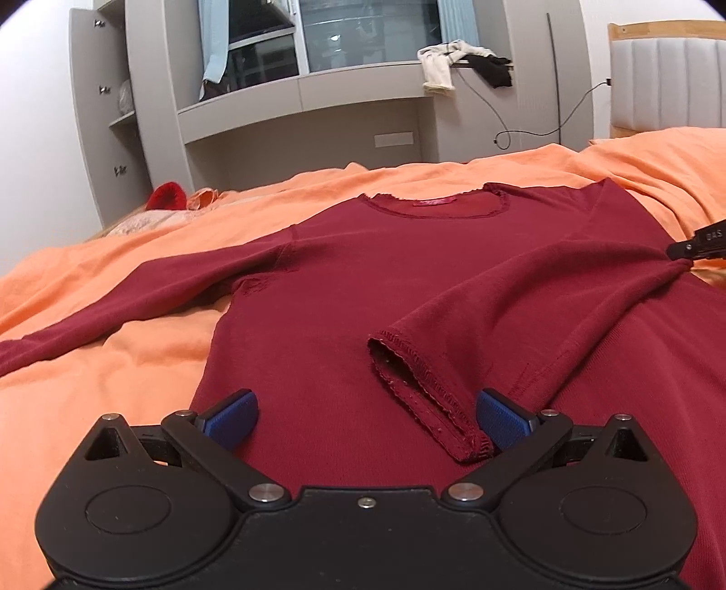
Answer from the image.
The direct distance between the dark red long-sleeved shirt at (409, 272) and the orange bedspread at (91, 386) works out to 23.3 centimetres.
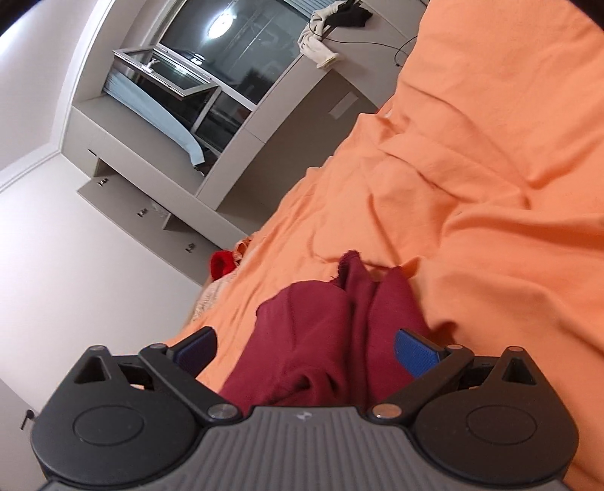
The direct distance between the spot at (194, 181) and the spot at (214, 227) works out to 41.1 centimetres.
